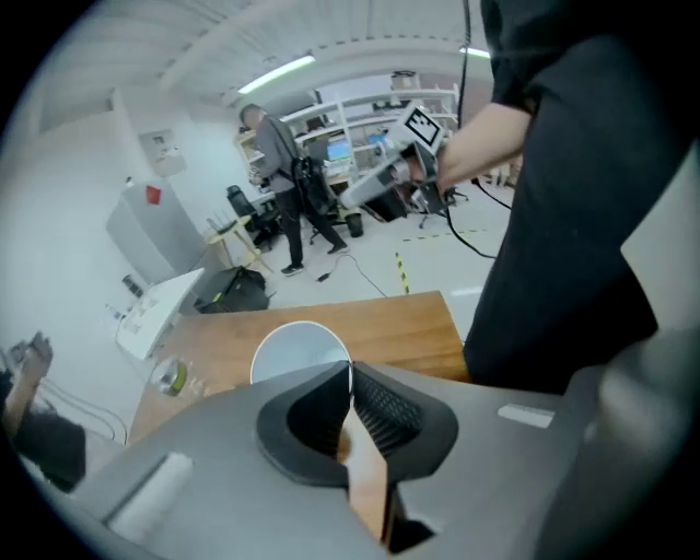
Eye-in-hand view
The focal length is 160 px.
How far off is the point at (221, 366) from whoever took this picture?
34 centimetres
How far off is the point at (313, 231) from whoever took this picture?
254 centimetres
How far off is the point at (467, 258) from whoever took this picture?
141 centimetres
